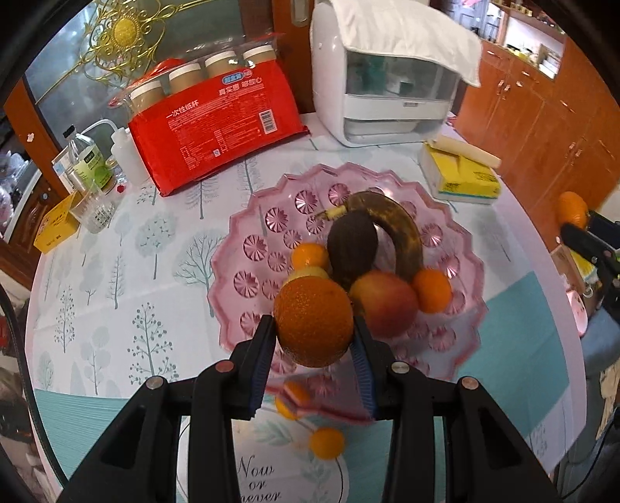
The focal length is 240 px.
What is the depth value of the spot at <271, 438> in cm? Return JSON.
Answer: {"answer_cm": 19.6}
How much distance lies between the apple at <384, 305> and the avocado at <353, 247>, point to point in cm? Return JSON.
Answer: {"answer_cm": 7.2}
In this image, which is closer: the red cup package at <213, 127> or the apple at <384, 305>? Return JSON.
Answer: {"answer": "apple"}
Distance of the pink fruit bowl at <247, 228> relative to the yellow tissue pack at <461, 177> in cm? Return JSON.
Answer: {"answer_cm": 32.1}
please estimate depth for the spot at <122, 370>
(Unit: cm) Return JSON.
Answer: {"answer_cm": 22.2}
